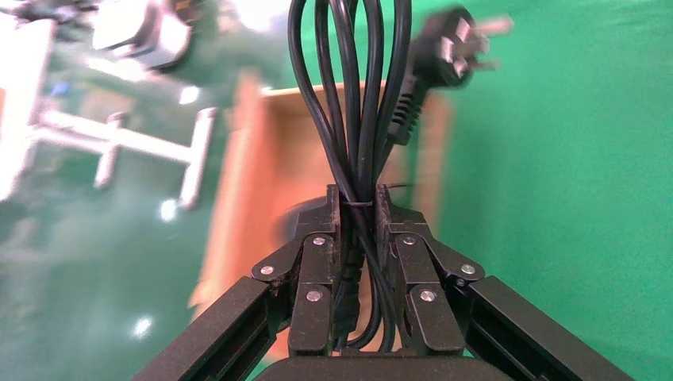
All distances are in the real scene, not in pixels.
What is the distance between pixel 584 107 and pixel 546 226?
0.09 meters

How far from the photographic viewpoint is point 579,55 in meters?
0.26

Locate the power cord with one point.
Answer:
(353, 119)

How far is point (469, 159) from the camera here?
0.962ft

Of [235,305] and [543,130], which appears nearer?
[235,305]

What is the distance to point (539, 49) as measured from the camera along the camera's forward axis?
275 mm

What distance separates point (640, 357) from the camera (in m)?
0.22

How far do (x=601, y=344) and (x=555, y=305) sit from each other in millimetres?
34

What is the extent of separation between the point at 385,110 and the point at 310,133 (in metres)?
0.24

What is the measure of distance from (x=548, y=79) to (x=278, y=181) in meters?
0.27

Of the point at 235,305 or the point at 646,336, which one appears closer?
the point at 235,305

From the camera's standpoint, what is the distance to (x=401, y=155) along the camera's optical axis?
0.32 metres

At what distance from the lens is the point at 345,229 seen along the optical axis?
0.16m

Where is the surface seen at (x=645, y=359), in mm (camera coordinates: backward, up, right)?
(-217, -105, 195)

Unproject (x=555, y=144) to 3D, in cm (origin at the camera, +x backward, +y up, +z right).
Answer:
(-26.1, 3.9, 16.6)

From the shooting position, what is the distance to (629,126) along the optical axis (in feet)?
0.78

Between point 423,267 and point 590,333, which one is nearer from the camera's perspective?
point 423,267

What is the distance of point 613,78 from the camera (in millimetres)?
247
